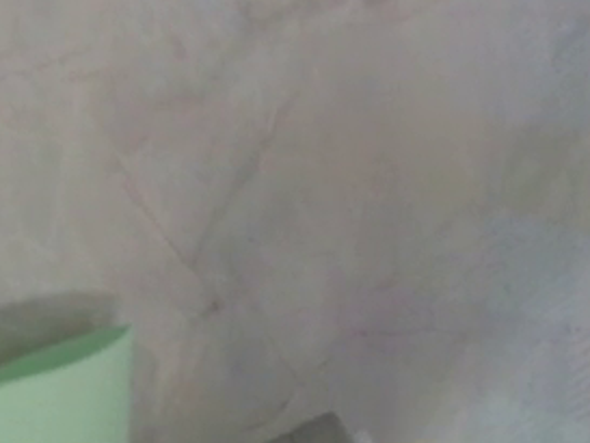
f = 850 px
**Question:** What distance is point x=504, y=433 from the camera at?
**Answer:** 17.9 inches

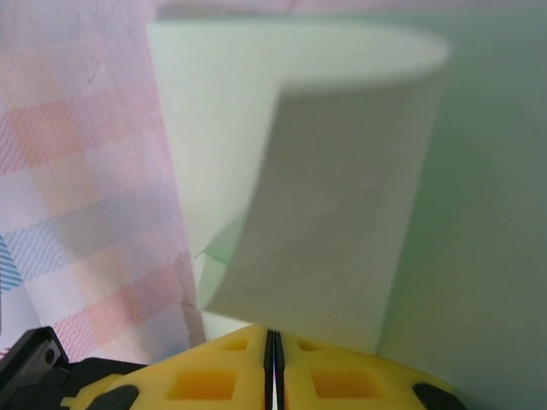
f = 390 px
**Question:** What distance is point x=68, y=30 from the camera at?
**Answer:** 4.7 inches

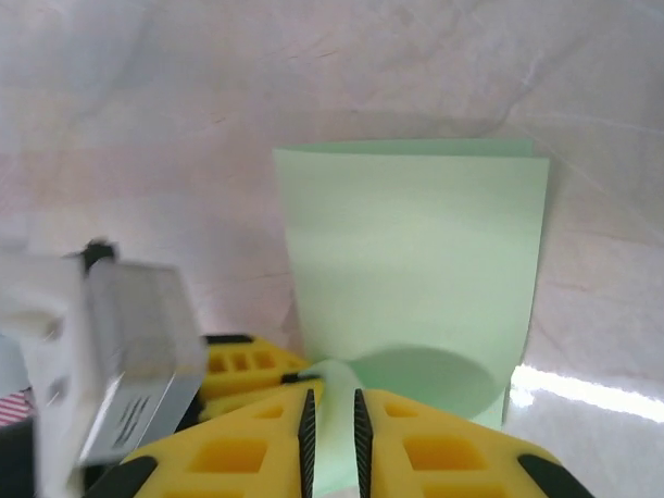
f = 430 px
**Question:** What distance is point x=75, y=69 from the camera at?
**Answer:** 11.5 inches

